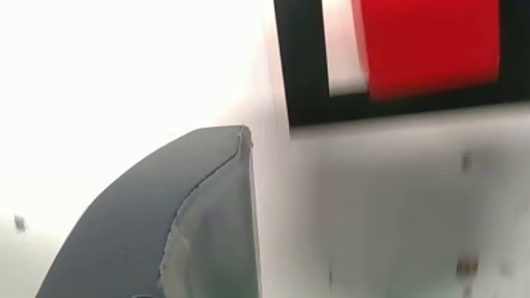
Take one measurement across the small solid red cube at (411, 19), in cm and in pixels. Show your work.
Actual size ~ 4.3 cm
Opposite edges: (356, 27), (498, 7)
Apparent size = sqrt((498 - 356)**2 + (27 - 7)**2) = 143 px
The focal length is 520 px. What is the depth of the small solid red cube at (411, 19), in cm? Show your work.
Depth = focal length * actual size / apparent size = 520 * 4.3 / 143 = 15.6 cm
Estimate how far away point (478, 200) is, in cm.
22.7
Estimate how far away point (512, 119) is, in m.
0.210
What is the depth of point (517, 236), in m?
0.234
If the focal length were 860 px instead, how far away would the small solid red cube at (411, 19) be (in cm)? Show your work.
Depth = focal length * actual size / apparent size = 860 * 4.3 / 143 = 25.9 cm
